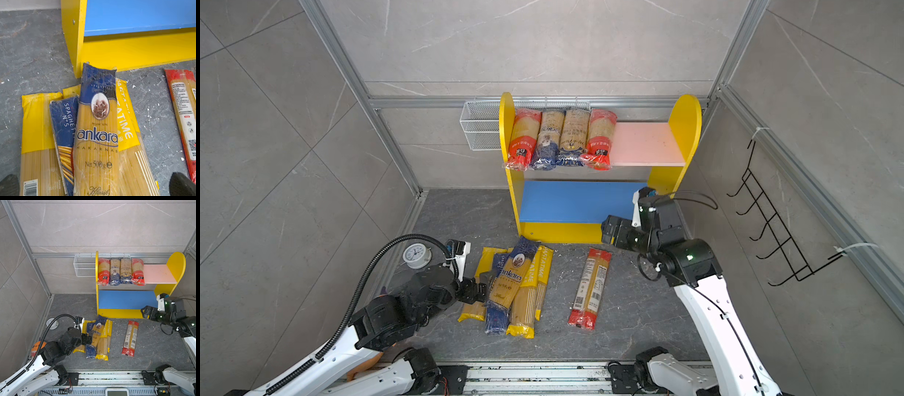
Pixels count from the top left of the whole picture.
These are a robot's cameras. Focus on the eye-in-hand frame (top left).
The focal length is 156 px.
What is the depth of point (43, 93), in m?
0.36
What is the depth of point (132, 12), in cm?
36.3
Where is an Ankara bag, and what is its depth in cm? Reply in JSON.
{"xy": [96, 147], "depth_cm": 26.5}
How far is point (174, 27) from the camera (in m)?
0.37
